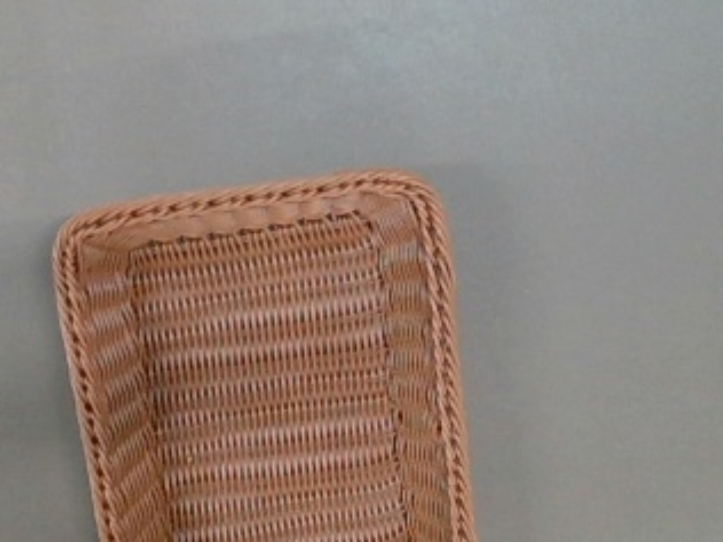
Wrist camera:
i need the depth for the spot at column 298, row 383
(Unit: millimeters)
617

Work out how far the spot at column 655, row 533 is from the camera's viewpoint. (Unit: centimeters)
66.3

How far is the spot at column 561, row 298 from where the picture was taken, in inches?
24.6

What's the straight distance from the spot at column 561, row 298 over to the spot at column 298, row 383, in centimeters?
19.0

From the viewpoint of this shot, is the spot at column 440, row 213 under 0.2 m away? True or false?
False

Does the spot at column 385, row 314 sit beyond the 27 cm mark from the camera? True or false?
True

